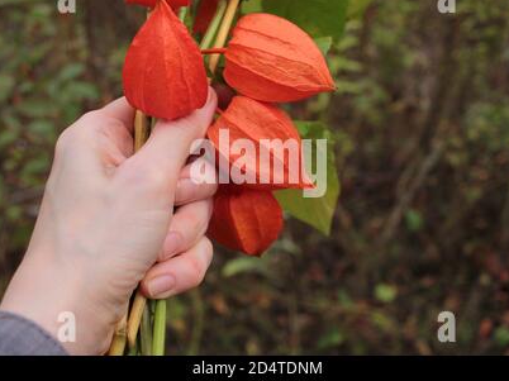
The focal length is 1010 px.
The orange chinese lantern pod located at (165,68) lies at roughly 44.4 centimeters from the camera.
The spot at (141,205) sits 46.8 centimeters from the camera.
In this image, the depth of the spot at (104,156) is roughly 48.6 centimeters.
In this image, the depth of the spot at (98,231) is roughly 46.8 centimeters.
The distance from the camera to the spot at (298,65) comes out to 46.4 centimeters.
